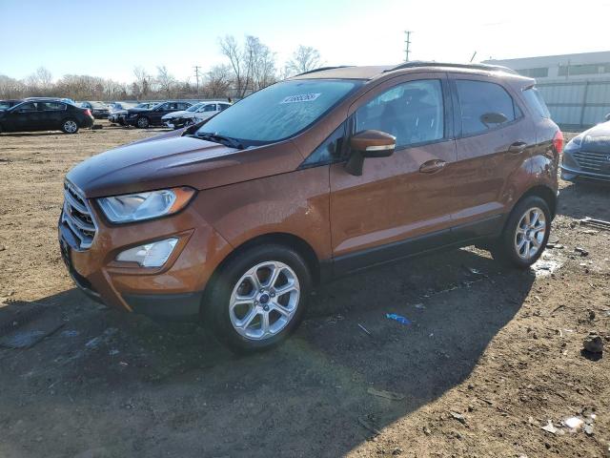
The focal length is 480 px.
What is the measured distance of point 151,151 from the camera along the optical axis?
345 centimetres

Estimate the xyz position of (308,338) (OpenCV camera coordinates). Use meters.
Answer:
(0.02, 0.81, 3.57)

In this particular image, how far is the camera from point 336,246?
11.4ft

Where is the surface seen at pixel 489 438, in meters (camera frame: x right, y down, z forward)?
(0.98, 1.11, 2.55)

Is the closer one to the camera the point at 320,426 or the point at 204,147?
the point at 320,426

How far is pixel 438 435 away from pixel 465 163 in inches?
92.6

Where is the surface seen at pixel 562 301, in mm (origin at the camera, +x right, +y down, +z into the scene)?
(2288, 647, 4246)

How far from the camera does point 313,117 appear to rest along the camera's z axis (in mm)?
3473

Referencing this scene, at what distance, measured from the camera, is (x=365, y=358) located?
3307mm

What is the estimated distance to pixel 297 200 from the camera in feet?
10.5

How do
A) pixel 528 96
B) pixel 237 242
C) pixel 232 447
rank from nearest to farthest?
pixel 232 447
pixel 237 242
pixel 528 96

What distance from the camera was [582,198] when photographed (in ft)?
26.8

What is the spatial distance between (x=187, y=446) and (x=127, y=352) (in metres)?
1.08

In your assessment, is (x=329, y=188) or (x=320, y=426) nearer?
(x=320, y=426)

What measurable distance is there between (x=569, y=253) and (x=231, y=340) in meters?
4.27

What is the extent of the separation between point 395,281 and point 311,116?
1.96 meters

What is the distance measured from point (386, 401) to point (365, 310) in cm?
124

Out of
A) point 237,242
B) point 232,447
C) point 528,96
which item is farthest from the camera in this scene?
point 528,96

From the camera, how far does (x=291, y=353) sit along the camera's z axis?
11.0 ft

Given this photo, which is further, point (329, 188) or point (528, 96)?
point (528, 96)

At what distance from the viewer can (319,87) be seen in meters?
3.90

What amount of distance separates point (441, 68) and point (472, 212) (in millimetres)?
1287

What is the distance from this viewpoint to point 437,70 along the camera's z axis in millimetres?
4070
